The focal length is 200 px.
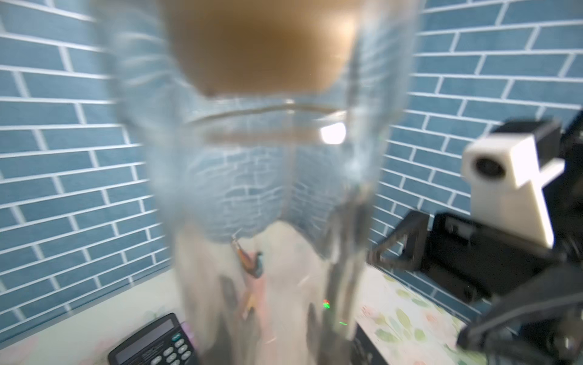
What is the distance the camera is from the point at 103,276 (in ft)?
1.646

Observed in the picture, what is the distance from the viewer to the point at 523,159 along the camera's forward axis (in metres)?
0.140

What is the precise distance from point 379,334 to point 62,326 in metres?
0.719

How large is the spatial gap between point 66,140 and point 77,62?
0.431 ft

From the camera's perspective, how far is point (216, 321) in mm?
400

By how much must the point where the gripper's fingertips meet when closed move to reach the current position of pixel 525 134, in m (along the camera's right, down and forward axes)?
(0.167, -0.091, 0.047)

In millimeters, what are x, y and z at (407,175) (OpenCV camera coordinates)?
(362, -56, 603)

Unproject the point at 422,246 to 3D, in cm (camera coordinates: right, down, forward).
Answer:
(14.2, 4.9, 21.0)

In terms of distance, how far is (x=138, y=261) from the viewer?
55.2 cm

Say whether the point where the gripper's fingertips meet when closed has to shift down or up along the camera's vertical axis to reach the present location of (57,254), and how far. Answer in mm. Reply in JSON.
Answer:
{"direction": "down", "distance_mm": 62}

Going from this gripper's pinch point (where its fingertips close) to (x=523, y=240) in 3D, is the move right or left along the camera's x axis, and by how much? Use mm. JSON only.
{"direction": "right", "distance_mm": 191}

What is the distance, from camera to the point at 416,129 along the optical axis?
56.0 centimetres

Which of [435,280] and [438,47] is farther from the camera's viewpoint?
[438,47]

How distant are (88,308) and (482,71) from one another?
103.2 cm

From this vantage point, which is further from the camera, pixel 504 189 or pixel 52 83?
pixel 52 83

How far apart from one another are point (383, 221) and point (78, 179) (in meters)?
0.803

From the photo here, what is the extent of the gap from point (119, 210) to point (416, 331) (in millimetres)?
781

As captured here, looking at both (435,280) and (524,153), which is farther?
(435,280)

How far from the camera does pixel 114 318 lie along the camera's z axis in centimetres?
46.6

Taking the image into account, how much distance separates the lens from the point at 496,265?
17.3 centimetres

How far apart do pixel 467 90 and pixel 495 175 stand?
46.3 centimetres

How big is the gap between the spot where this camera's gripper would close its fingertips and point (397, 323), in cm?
58.4

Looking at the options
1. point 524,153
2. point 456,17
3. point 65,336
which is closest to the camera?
point 524,153

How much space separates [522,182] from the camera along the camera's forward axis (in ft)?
0.474

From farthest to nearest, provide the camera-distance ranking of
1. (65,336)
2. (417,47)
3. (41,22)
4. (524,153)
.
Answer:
(417,47) > (65,336) > (41,22) > (524,153)

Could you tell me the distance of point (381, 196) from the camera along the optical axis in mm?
671

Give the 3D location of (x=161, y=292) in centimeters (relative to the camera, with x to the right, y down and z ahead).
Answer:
(-32.4, 23.7, 53.6)
